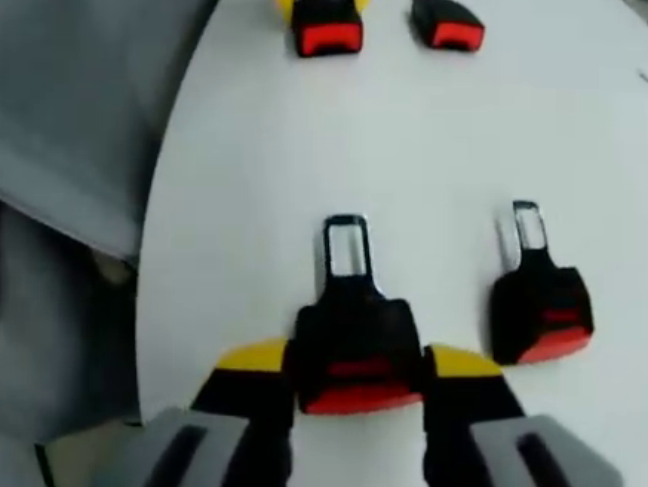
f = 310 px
Question: I want to know how far the spot at pixel x=510, y=364 is from the camera. Use centimetres. Roughly is fine.
Answer: Around 12 cm.

Question: What distance is the spot at pixel x=461, y=204 from the camera at, in centimetres? Roughly is fine.
Answer: Estimated at 16 cm.

Question: Depth to the spot at pixel x=429, y=12, please. Use centimetres. Roughly is fine.
Answer: About 20 cm.

Question: Tell me the distance from the viewpoint to the spot at pixel x=377, y=0. Use centimetres. Roughly is fine.
Answer: 25 cm from the camera.

Question: how far away is the spot at pixel x=261, y=266 from the spot at pixel x=160, y=18
Use centimetres. Roughly is fine.
Answer: About 25 cm.

Question: Can you tell how far the spot at pixel x=533, y=43 is from the camera, in centimetres? Roughly is fine.
Answer: Roughly 23 cm from the viewpoint.

Question: How far does the camera sit from the spot at pixel x=160, y=18, in centimetres? Roughly is fine.
Answer: It's 20 cm away.

